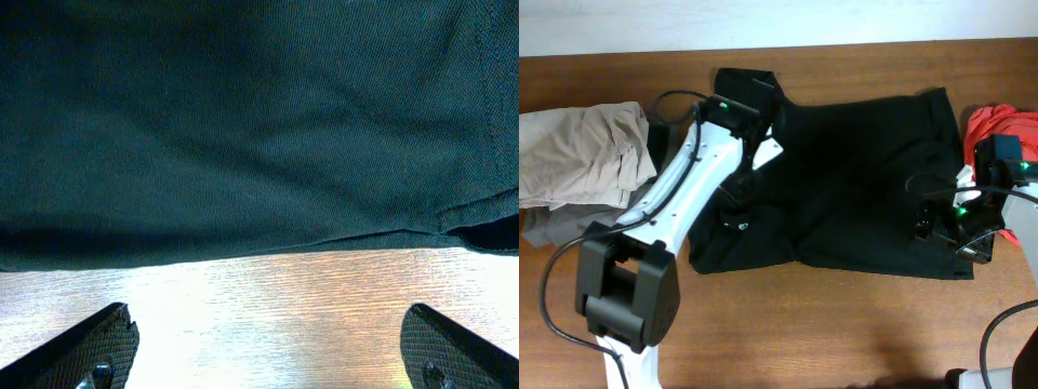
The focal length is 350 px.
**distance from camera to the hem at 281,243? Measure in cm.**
Approx. 18.4 cm

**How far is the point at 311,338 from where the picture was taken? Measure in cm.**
Approx. 22.4 cm

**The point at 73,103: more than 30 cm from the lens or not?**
Nope

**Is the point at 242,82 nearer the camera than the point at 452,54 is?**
Nope

